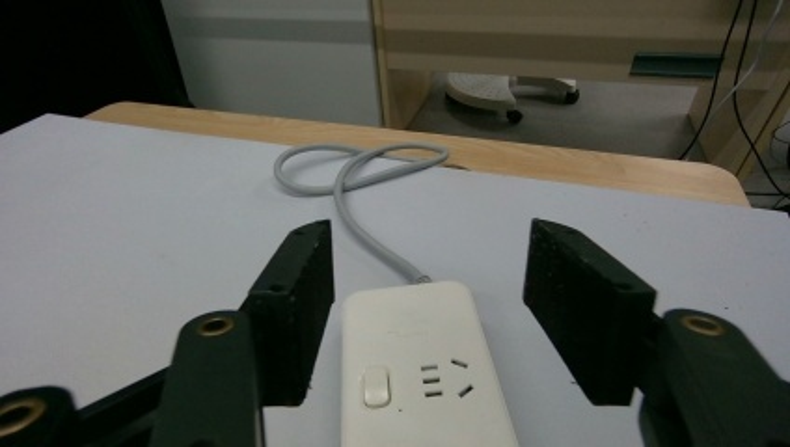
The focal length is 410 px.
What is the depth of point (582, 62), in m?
1.19
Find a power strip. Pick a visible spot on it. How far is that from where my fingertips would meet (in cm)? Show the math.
Where the fingertips would meet: at (426, 254), depth ≈ 11.2 cm
Power strip: at (420, 371), depth ≈ 18.5 cm
Forward = object depth − fingertip depth = 18.5 − 11.2 = 7.3 cm
Right of the fingertips ≈ 0.3 cm
Down from the fingertips ≈ 5.9 cm
Straight-line distance = √(forward² + right² + down²) = √(7.3² + 0.3² + 5.9²) = 9.4 cm
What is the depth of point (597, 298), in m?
0.07
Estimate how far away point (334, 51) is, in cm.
139.5
